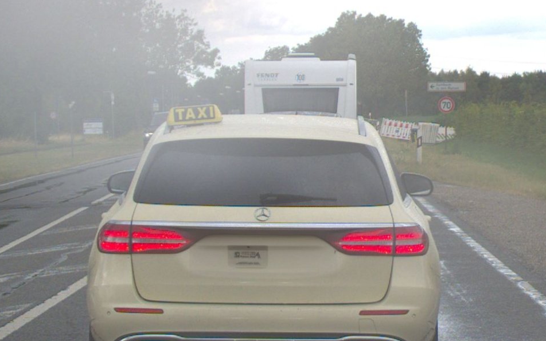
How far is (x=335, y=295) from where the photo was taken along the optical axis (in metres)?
9.36

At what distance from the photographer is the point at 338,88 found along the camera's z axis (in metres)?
39.4

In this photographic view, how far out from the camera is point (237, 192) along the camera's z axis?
9.42 metres

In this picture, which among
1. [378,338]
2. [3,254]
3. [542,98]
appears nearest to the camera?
[378,338]

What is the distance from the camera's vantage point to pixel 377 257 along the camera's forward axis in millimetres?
9392

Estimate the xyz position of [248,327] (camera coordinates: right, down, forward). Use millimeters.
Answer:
(-117, 732, 9225)

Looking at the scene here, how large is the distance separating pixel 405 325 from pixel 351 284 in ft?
1.05

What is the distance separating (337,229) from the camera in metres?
9.36

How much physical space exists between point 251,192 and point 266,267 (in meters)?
0.37

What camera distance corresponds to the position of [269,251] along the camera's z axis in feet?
30.8

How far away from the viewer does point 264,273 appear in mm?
9376

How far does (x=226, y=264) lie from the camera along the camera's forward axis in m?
9.41

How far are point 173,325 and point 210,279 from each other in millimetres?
282

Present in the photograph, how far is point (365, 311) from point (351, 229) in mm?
396

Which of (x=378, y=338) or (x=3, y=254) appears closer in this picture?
(x=378, y=338)

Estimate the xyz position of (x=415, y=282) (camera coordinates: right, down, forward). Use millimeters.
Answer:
(682, 533, 9388)

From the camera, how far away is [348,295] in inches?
368

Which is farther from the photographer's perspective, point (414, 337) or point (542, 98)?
point (542, 98)

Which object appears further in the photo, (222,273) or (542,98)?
(542,98)

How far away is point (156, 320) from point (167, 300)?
122 mm

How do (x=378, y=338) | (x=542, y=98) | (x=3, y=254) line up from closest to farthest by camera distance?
(x=378, y=338) → (x=3, y=254) → (x=542, y=98)

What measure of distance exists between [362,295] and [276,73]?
30.3 metres

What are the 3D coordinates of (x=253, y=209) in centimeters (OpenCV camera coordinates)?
(-9, 18, 930)
